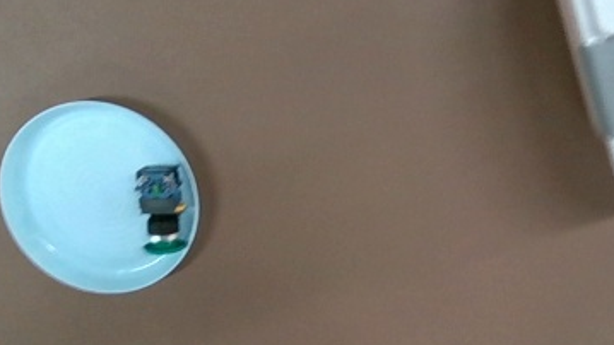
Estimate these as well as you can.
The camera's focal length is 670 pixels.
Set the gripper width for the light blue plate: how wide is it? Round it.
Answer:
roughly 19 centimetres
